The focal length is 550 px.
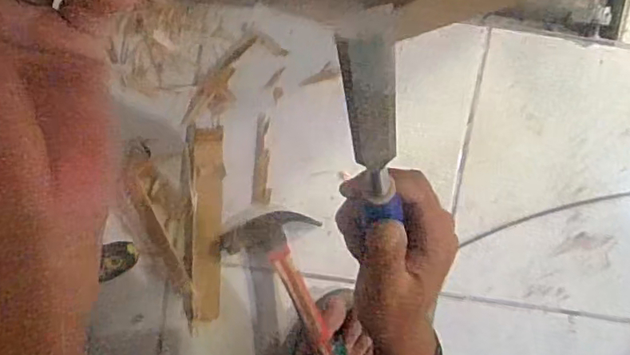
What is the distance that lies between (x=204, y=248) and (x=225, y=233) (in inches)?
1.14

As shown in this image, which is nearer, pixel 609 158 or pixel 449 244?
pixel 449 244

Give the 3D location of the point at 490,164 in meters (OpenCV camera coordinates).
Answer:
(0.189, -0.015, 0.618)

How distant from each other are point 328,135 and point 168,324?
0.896 feet

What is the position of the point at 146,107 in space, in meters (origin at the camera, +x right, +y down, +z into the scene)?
(-0.178, -0.074, 0.564)

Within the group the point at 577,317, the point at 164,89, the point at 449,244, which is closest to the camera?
the point at 449,244

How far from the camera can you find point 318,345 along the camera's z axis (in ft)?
1.859

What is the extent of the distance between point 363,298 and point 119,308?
341mm

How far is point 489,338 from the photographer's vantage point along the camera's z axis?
0.647 m

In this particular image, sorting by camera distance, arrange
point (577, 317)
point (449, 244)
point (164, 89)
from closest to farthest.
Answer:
point (449, 244), point (164, 89), point (577, 317)

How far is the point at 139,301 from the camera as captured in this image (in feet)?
1.951

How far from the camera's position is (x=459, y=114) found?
617 millimetres

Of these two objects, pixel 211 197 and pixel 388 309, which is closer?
pixel 388 309

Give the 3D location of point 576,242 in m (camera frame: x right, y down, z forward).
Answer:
(0.284, 0.071, 0.637)

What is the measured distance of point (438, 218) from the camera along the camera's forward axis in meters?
0.342

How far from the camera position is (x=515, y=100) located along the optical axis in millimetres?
611

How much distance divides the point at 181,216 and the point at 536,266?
39.2 cm

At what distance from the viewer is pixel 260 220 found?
59.3 centimetres

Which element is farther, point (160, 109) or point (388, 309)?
point (160, 109)

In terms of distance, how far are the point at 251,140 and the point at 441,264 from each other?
297 mm

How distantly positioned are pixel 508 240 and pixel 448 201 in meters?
0.079

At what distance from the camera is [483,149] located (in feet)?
2.024

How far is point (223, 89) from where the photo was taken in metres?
0.578
